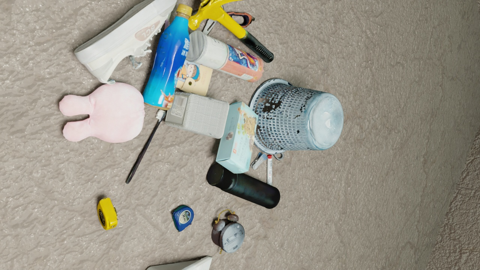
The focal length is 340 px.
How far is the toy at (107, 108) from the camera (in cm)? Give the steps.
Edges: (58, 107), (144, 107)
True size parallel to the image plane ≈ 16.7 cm
Size in pixels = 144 − 58 = 86 px
Distance = focal length × true size ÷ size in pixels = 340 × 16.7 ÷ 86 = 66.0 cm
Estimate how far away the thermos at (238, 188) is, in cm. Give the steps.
Edges: (207, 172), (279, 200)
True size parallel to the image plane ≈ 21.5 cm
Size in pixels = √((279 − 207)² + (200 − 172)²) = 77 px
Distance = focal length × true size ÷ size in pixels = 340 × 21.5 ÷ 77 = 94.9 cm
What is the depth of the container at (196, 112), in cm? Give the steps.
Edges: (166, 111), (225, 126)
True size parallel to the image plane ≈ 13.8 cm
Size in pixels = √((225 − 166)² + (126 − 111)²) = 61 px
Distance = focal length × true size ÷ size in pixels = 340 × 13.8 ÷ 61 = 76.9 cm
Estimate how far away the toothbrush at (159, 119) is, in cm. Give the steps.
Edges: (163, 109), (126, 183)
True size parallel to the image plane ≈ 18.2 cm
Size in pixels = √((163 − 126)² + (183 − 109)²) = 83 px
Distance = focal length × true size ÷ size in pixels = 340 × 18.2 ÷ 83 = 74.6 cm
